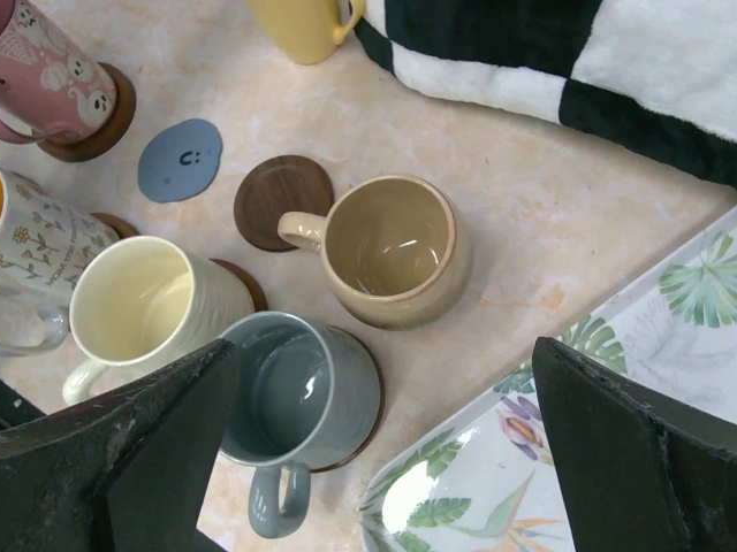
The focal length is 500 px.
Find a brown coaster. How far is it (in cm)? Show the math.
Pixel: (275, 197)
Endpoints: (246, 239), (315, 161)
Size in pixels = √((315 - 246)² + (239 - 161)²) = 104 px
Physical size ≈ 8.9 cm
Distance = focal length × physical size / size in pixels = 500 × 8.9 / 104 = 42.8 cm
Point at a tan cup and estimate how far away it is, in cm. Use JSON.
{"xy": [393, 247], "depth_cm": 38.3}
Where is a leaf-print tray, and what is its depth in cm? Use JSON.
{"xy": [716, 345], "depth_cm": 33.8}
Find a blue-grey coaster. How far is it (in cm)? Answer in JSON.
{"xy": [179, 161], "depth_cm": 46.3}
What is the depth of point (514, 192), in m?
0.40
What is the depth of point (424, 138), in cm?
42.7
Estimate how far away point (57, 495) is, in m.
0.07
